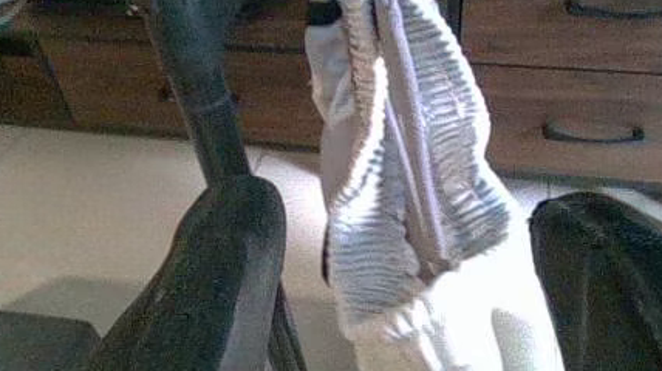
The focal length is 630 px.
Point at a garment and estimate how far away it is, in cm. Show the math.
Position in the image: (418, 325)
Edge pixels: (328, 233), (519, 215)
Size in pixels = √((519 - 328)² + (233 - 215)²) = 192 px
Physical size ≈ 8.6 cm
Depth = focal length · physical size / size in pixels = 630 · 8.6 / 192 = 28.2 cm
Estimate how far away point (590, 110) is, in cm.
94.8
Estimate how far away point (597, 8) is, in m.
0.827
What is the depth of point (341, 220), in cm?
29.1
